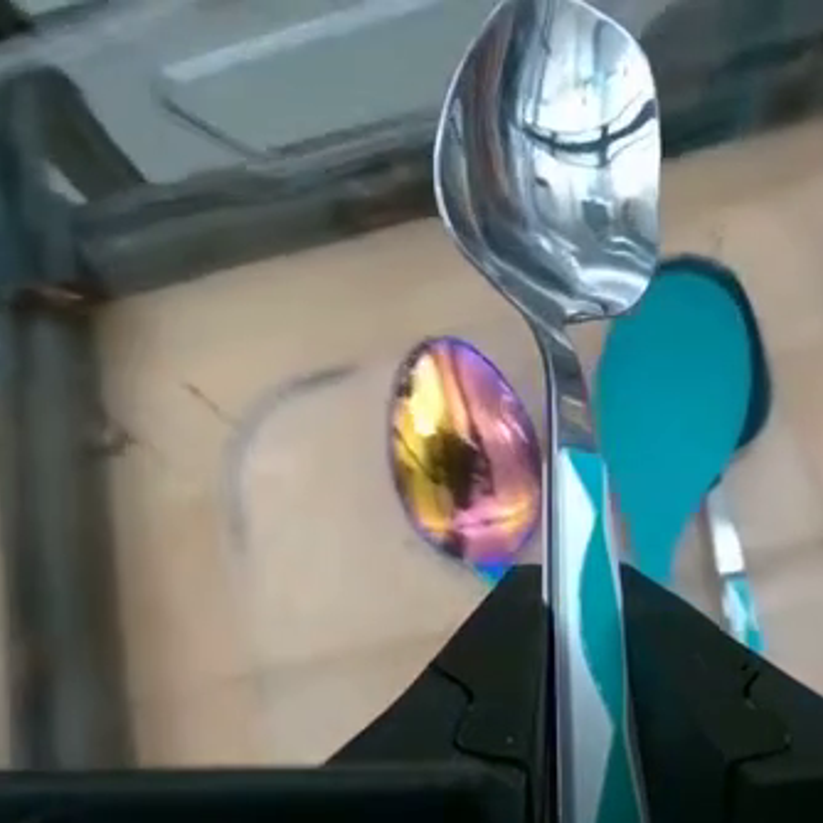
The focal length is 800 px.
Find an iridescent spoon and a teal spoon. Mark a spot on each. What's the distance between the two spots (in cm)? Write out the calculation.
Iridescent spoon: pixel (462, 444), depth: about 18.7 cm
Teal spoon: pixel (683, 393), depth: about 18.2 cm
Gap in the image plane: about 5.2 cm
Depth gap = 18.7 - 18.2 = 0.5 cm
Distance = sqrt(gap in the image plane^2 + depth gap^2) = sqrt(5.2^2 + 0.5^2) = 5.2 cm
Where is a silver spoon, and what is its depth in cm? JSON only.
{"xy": [553, 149], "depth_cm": 12.8}
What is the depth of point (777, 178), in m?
0.217
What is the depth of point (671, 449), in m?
0.180
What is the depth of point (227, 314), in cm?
21.0
